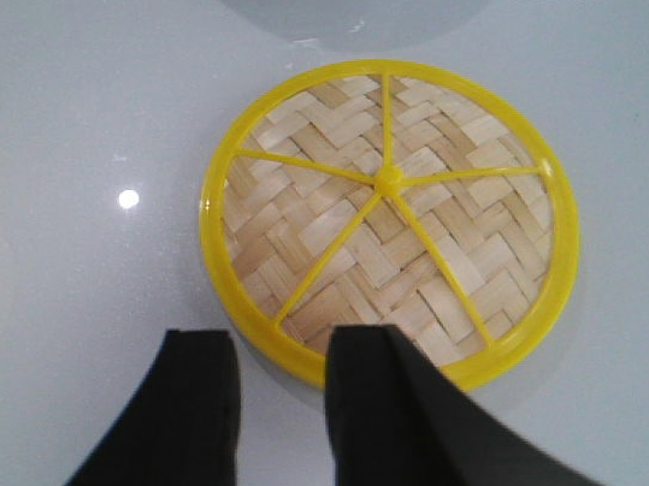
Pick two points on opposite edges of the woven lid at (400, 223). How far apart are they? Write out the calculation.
Actual span ≈ 21.5 cm
Edge pixels: (201, 220), (575, 226)
Span in the image = √((575 − 201)² + (226 − 220)²) = 374 px
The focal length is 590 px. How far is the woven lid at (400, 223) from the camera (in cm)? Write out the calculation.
Depth = focal length × actual span ÷ span in the image = 590 × 21.5 ÷ 374 = 33.9 cm
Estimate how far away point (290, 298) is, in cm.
31.8
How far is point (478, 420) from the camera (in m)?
0.084
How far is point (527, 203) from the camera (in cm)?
34.1
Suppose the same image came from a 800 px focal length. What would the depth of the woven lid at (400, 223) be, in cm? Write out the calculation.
Depth = focal length × actual span ÷ span in the image = 800 × 21.5 ÷ 374 = 46.0 cm
